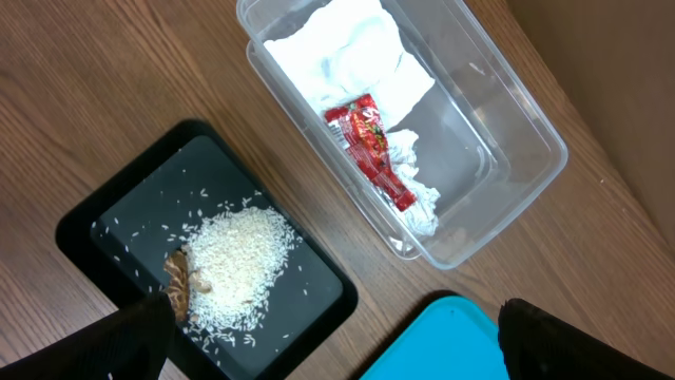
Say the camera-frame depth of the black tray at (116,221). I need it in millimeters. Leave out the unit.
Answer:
370
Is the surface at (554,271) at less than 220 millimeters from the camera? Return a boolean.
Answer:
False
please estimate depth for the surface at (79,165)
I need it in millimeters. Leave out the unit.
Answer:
365
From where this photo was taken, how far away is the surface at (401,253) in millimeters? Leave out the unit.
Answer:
422
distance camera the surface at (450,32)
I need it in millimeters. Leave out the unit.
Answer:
370
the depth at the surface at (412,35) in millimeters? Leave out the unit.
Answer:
422
